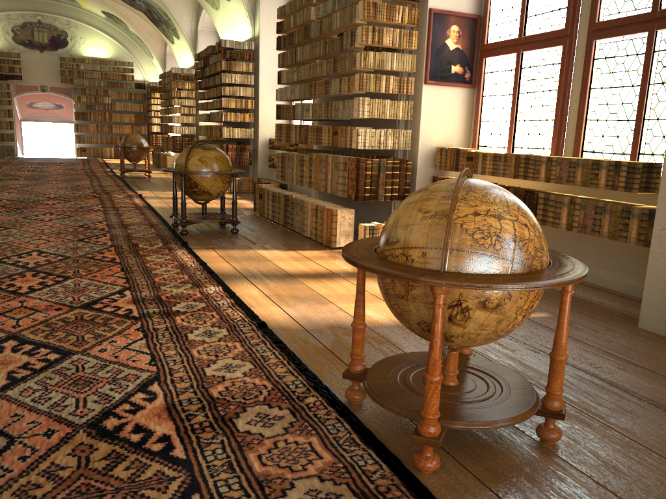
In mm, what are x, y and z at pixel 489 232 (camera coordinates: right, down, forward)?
(732, -135, 2698)

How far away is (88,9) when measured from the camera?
2826 cm

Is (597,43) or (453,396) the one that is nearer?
(453,396)

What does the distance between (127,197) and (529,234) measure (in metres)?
11.8

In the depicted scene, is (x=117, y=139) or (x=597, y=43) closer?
(x=597, y=43)

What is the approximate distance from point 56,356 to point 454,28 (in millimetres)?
6750

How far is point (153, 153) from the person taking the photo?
81.3 ft

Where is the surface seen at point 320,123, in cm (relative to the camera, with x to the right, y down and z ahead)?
(-25, -268, 1125)

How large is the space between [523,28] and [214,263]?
4923mm

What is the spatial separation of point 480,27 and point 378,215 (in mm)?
3120

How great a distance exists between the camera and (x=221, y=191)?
897 centimetres

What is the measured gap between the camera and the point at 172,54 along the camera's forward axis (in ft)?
93.9

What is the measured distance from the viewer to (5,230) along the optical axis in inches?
335

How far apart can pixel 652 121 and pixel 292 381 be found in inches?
185

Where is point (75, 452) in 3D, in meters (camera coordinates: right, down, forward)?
(-1.26, 0.93, 2.81)

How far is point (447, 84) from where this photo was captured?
26.9ft

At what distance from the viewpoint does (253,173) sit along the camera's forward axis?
15.9m

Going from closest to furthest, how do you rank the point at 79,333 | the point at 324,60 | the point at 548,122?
the point at 79,333, the point at 548,122, the point at 324,60

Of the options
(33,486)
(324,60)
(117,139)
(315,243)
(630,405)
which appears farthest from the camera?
(117,139)

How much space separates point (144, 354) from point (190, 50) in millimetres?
20179

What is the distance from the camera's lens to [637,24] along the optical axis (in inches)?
235

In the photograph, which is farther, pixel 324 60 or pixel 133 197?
pixel 133 197

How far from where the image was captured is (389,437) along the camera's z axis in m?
3.11
